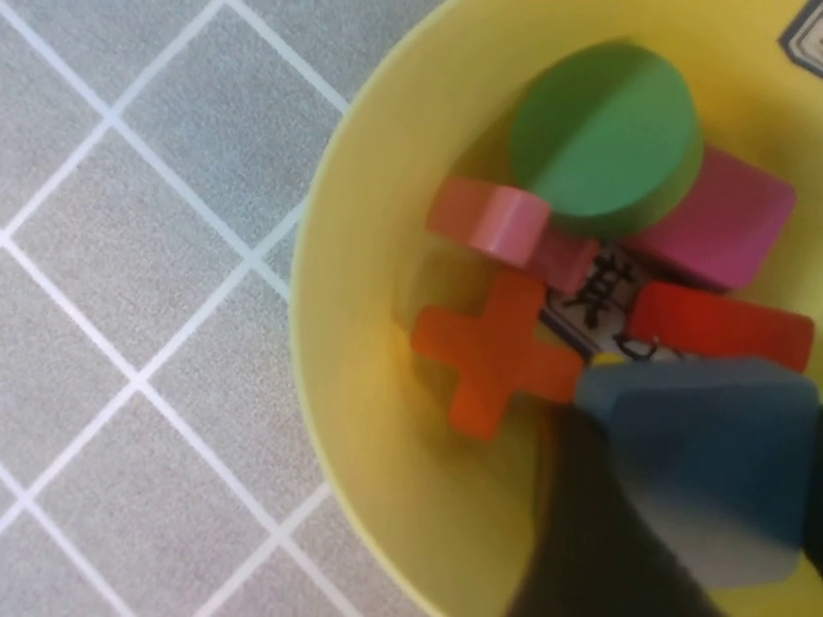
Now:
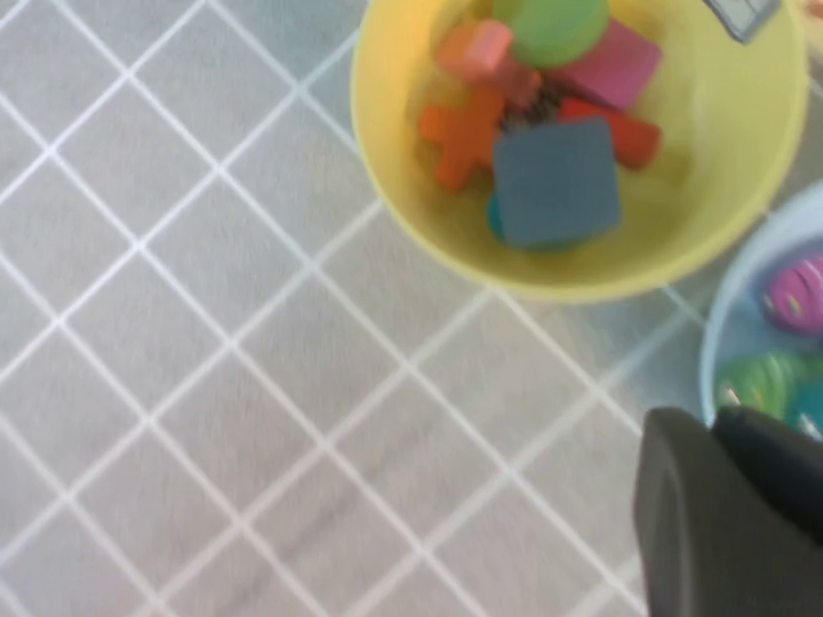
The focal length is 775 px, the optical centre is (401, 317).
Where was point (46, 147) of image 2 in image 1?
out of view
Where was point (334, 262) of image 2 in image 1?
[315, 528]
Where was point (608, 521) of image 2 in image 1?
out of view
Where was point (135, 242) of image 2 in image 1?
[21, 494]
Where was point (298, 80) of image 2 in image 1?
[251, 245]
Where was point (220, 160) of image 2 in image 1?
[140, 366]
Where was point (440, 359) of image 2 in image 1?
out of view
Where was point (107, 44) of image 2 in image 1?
out of view
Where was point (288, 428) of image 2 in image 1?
out of view
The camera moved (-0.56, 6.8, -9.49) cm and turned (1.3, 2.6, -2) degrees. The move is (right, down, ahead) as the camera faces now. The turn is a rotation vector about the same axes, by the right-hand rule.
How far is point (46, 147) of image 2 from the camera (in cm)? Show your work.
Same point in image 1: out of view, so can't triangulate
Depth ≈ 27.9 cm
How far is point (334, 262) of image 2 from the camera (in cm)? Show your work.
Same point in image 1: (315, 528)
Lens distortion: small
Corrected for the turn = (315, 528) rotated by (-1.3, -2.6, 2) degrees = (271, 545)
Disparity in y = 545 − 262 = 283 px
Pixels from centre = 545 − 317 = 228 px
Depth = (focal length × move down − pixels from centre × move ahead) / disparity = (775 × 6.8 − 228 × (-9.49)) / 283 = (5270 − (-2163.72)) / 283 = 7433.72 / 283 = 26.3 cm
